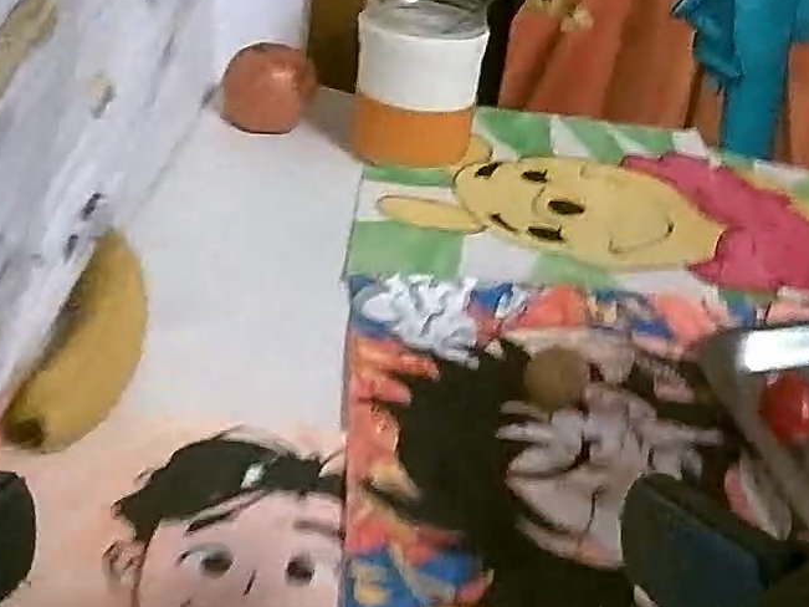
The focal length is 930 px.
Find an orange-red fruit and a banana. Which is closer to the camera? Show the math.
Orange-red fruit: at (271, 87), depth ~ 60.5 cm
Banana: at (85, 361), depth ~ 33.9 cm
Depths: 33.9 < 60.5
Answer: banana
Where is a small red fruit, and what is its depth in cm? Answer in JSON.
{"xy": [789, 404], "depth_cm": 36.5}
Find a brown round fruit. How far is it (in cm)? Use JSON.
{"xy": [559, 379], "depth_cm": 37.2}
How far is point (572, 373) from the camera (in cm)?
37.3
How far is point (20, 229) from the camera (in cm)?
27.3
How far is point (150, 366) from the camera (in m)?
0.386
